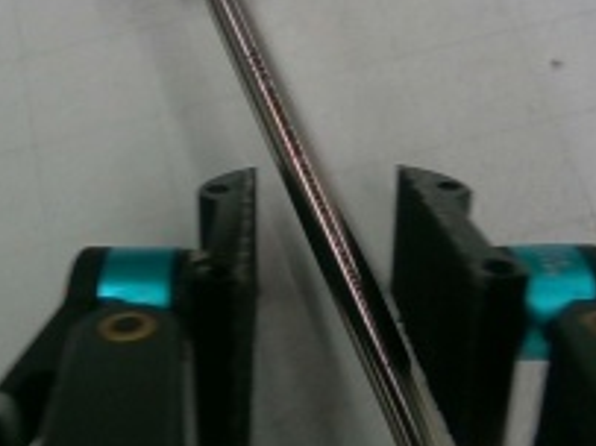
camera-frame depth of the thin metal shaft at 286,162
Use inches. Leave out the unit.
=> 3.7
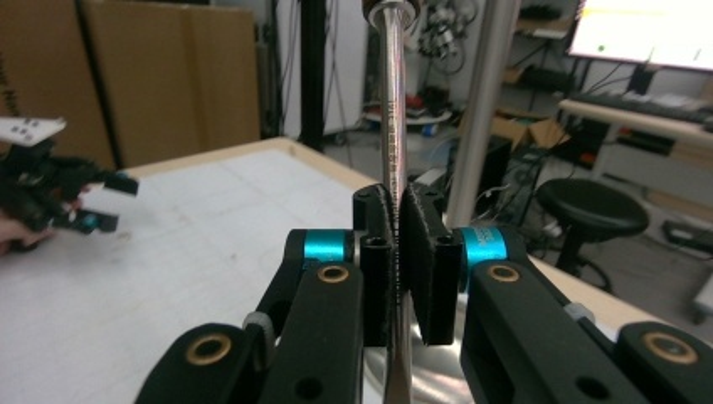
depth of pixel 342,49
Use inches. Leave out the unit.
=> 103.4
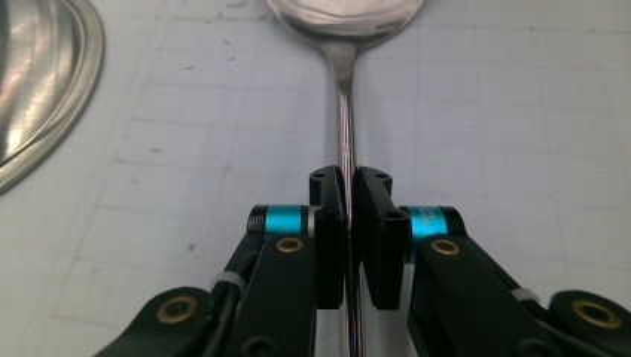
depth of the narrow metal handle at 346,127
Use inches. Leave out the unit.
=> 4.9
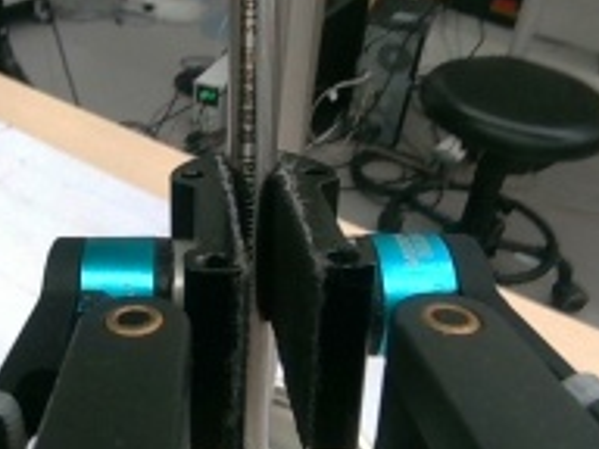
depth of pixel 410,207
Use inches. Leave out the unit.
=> 62.2
